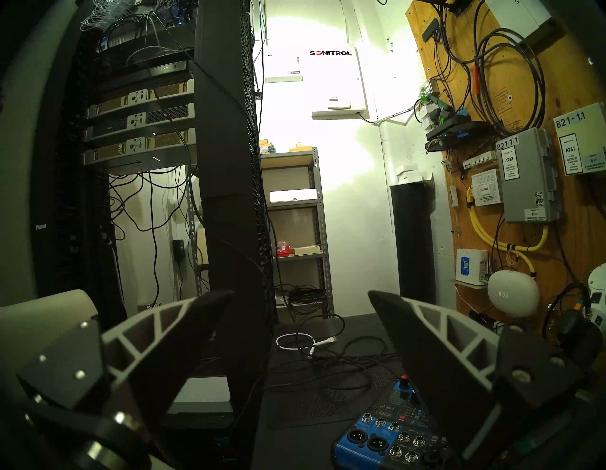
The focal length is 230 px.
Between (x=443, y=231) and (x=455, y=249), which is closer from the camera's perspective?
(x=455, y=249)

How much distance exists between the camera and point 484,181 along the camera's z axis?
1.087 metres

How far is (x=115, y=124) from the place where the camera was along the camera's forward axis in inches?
26.48

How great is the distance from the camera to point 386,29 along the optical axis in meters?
1.846

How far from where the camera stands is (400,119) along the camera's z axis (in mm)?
1890

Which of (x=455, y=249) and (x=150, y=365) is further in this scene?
(x=455, y=249)

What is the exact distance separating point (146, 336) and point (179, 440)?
97.7cm

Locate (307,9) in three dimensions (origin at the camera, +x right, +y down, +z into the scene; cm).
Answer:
(4.9, -222.6, 192.4)

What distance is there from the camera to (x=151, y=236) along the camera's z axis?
1420 mm

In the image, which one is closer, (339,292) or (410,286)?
(410,286)

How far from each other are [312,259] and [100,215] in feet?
4.722

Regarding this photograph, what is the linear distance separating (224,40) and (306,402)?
0.899m

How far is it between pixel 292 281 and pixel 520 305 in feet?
4.833

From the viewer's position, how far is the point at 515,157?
0.798 m

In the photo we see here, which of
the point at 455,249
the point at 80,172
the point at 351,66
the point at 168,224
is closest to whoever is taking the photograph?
the point at 80,172

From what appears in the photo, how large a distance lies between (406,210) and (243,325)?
60.69 inches

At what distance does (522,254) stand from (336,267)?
1257 millimetres

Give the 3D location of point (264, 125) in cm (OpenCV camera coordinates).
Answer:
(-31.5, -90.9, 188.3)

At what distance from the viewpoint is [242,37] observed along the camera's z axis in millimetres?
614

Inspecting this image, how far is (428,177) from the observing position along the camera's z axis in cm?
166.5

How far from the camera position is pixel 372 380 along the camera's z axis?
1.276ft

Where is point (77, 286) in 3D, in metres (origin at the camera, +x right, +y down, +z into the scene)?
(-0.778, 0.182, 0.657)

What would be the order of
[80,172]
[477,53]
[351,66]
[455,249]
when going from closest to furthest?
[80,172] < [477,53] < [455,249] < [351,66]
